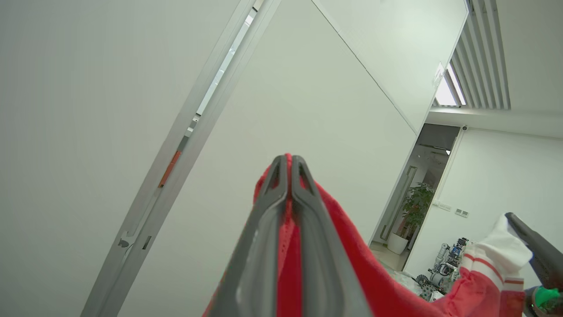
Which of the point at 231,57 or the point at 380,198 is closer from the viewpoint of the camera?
the point at 231,57

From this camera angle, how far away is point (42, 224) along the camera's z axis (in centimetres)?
38.3

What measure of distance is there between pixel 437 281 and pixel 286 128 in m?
3.419

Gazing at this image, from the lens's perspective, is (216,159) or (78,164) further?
(216,159)

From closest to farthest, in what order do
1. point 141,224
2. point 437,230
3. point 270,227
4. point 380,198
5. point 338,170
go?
1. point 270,227
2. point 141,224
3. point 338,170
4. point 380,198
5. point 437,230

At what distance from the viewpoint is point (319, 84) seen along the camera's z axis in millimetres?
684

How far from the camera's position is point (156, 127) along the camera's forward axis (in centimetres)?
46.5

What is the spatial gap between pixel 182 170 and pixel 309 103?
0.416 meters

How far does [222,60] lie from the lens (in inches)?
20.23

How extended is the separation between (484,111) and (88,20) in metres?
4.420

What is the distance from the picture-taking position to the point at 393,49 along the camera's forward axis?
0.852 m

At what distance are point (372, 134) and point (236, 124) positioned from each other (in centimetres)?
59.1

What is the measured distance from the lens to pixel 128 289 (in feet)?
1.623

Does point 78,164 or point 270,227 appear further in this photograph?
point 78,164

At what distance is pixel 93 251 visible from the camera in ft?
1.442

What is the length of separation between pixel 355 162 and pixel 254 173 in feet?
1.458

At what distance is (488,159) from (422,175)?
3.818 ft

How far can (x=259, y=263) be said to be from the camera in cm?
5.8

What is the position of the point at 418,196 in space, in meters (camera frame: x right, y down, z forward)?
(2.704, 0.873, 4.170)

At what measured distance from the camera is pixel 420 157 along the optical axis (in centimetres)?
436.0

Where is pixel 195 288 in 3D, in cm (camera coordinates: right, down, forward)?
(-23.9, 38.1, 58.9)

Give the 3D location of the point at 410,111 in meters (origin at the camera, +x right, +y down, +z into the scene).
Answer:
(0.613, -0.193, 1.012)

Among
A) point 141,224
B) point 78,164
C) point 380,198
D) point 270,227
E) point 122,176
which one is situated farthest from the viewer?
point 380,198
